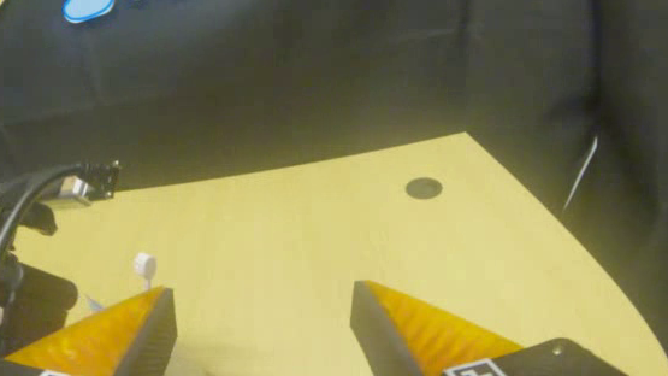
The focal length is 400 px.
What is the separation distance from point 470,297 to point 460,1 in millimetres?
484

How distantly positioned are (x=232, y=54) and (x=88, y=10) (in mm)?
274

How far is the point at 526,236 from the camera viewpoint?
1.509 ft

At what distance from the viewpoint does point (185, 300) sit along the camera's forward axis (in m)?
0.429

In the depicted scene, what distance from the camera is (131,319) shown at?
0.117m

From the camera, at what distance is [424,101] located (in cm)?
64.0

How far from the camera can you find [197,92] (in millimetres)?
590

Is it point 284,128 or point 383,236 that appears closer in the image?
point 383,236

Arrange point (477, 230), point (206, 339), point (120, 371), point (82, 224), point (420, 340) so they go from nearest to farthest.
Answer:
point (120, 371)
point (420, 340)
point (206, 339)
point (477, 230)
point (82, 224)

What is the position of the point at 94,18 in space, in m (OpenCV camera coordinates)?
(-0.390, -0.311, 0.491)

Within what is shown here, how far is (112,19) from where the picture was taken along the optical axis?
0.497 m

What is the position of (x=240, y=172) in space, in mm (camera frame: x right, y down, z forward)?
(-171, -30, 695)

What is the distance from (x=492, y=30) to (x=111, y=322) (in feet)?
2.174

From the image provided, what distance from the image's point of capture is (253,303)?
1.405 feet

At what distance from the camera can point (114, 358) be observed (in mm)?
92

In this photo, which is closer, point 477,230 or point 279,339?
point 279,339

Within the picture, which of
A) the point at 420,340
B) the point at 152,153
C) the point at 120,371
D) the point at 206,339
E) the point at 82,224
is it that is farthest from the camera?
the point at 152,153

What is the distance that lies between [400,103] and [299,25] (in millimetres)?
224

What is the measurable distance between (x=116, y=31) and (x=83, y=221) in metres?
0.382

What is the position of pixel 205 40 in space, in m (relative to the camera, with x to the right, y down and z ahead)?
(-0.196, -0.259, 0.536)

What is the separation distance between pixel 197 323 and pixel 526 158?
0.673 meters

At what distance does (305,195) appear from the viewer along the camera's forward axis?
24.16 inches

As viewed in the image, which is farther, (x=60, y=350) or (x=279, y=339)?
(x=279, y=339)
